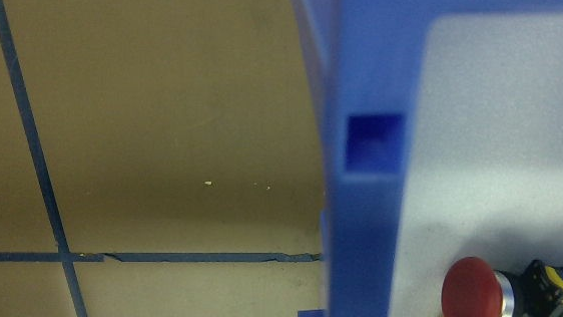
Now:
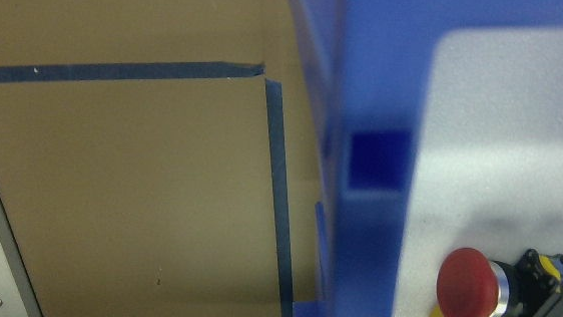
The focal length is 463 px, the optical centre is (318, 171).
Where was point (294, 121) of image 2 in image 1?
[15, 20]
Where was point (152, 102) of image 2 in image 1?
out of view
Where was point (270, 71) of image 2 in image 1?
out of view
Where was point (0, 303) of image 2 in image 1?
out of view
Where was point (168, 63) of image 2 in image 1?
out of view
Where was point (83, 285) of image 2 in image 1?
out of view
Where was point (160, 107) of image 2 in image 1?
out of view
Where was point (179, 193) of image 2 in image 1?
out of view
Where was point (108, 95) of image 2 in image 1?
out of view
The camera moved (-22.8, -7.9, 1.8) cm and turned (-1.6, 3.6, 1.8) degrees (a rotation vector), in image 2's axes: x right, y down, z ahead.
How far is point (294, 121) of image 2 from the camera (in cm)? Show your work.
Match in image 1: (15, 20)
Lens distortion: small
Without the rotation = (15, 20) rotated by (1.6, -3.6, -1.8) degrees = (-37, 9)
Disparity in x = -37 - 294 = -331 px
Pixels from centre = -37 - 318 = -355 px
Depth = (focal length · move right - pixels from centre · move ahead) / disparity = (463 · (-22.8) - (-355) · 1.8) / (-331) = (-10556.4 - (-639)) / (-331) = -9917.4 / (-331) = 30.0 cm
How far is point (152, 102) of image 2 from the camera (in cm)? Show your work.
Match in image 1: out of view, so can't triangulate
Depth ≈ 28.9 cm
